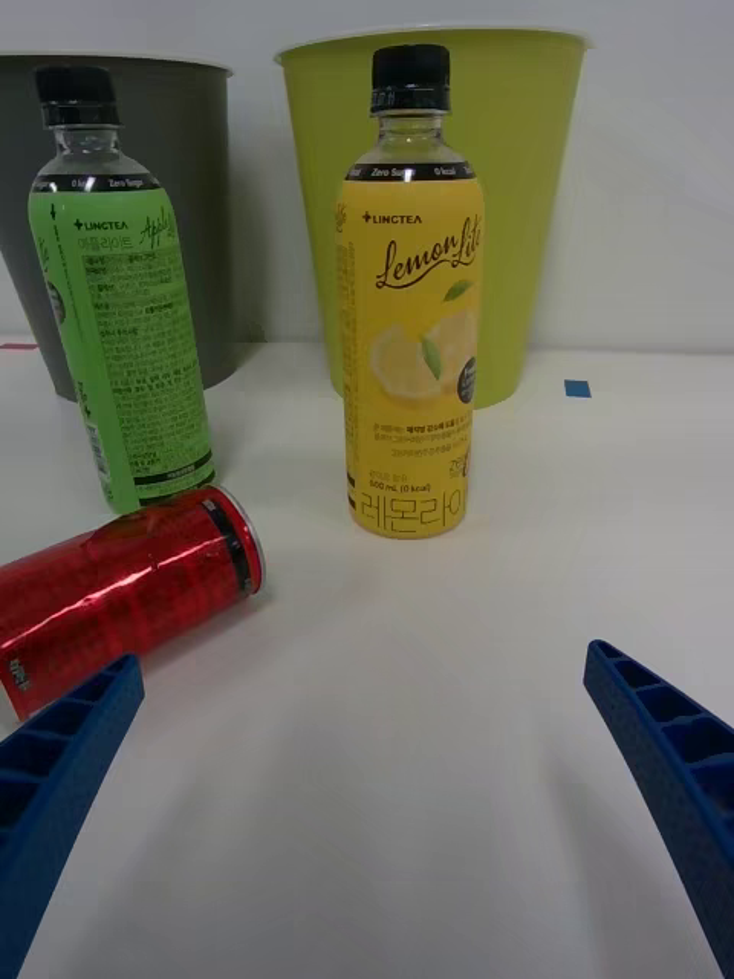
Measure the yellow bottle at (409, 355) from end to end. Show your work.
Real size ~ 20.4 cm
Edge pixels: (409, 45), (409, 537)
Size in pixels = 537 - 45 = 492 px
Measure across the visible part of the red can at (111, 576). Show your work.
Real size ~ 4.7 cm
Edge pixels: (88, 534), (150, 649)
Size in pixels = sqrt((150 - 88)**2 + (649 - 534)**2) = 131 px
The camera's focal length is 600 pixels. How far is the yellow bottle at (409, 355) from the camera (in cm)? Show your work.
Distance = focal length * real size / size in pixels = 600 * 20.4 / 492 = 24.9 cm
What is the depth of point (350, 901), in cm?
16.0
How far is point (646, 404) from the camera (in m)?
0.452
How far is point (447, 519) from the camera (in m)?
0.303
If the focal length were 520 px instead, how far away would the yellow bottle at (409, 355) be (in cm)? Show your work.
Distance = focal length * real size / size in pixels = 520 * 20.4 / 492 = 21.6 cm
